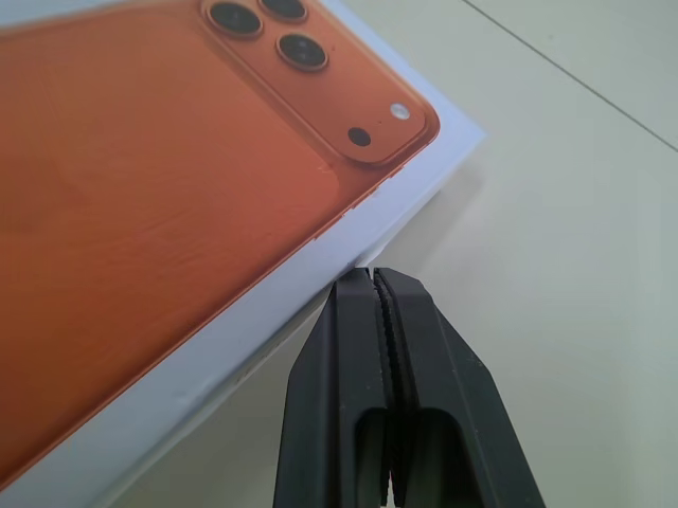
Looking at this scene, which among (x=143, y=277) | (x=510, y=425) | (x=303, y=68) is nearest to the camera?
(x=510, y=425)

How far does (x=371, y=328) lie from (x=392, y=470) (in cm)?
2.2

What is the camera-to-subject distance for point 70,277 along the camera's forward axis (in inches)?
3.05

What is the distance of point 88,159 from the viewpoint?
0.286ft

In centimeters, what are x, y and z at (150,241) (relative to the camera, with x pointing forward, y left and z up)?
(8.4, 3.7, 0.2)

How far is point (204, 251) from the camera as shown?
8.6 cm

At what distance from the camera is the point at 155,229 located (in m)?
0.085

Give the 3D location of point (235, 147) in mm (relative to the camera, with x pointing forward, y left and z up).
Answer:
(99, 23, 25)

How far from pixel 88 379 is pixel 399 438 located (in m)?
0.053

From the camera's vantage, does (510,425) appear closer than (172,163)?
Yes

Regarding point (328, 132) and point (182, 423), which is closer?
point (182, 423)

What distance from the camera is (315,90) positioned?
0.114 metres

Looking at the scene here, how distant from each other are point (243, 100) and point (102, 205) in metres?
0.044

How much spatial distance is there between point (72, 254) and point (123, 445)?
0.037 metres

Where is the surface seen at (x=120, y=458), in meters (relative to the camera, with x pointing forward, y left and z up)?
(0.068, 0.035, -0.034)

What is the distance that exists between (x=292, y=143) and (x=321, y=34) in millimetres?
45

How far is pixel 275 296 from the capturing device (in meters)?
0.086

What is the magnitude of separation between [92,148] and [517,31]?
214mm

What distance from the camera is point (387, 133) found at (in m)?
0.113

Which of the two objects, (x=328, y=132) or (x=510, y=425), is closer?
(x=510, y=425)

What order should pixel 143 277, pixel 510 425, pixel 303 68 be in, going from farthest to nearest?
1. pixel 303 68
2. pixel 143 277
3. pixel 510 425

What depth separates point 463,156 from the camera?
118 millimetres

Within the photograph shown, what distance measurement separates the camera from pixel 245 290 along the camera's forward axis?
0.085 m
